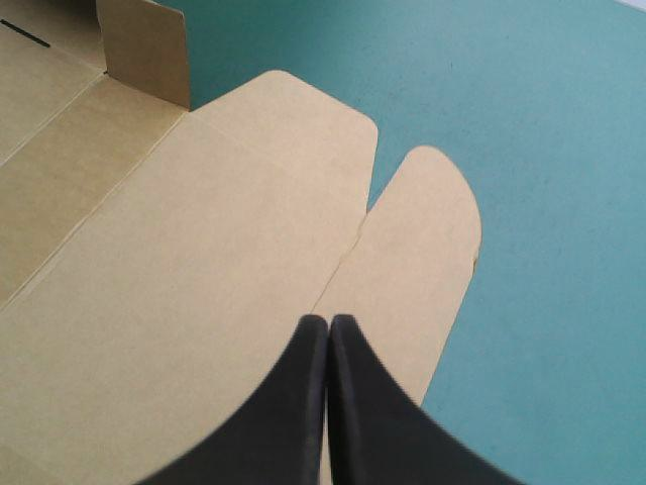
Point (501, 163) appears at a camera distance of 47.4 cm.
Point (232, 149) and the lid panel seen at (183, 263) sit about 11.5 cm from each other.
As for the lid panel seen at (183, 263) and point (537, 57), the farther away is point (537, 57).
